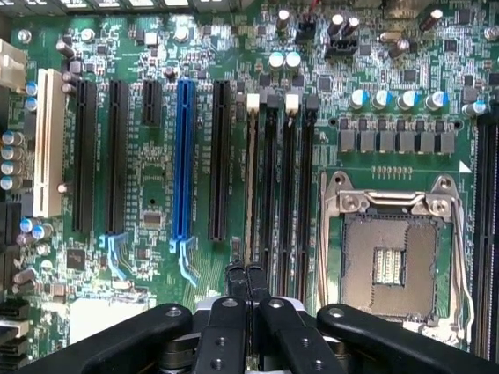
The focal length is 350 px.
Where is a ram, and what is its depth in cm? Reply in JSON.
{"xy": [251, 184], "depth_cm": 19.3}
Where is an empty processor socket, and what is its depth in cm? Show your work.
Pixel: (390, 258)
Opposite edges: (342, 264), (432, 268)
Apparent size = √((432 - 342)² + (268 - 264)²) = 90 px
Physical size ≈ 4.8 cm
Depth = focal length · physical size / apparent size = 350 · 4.8 / 90 = 18.7 cm
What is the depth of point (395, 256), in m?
0.190
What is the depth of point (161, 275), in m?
0.206
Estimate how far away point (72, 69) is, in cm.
21.0
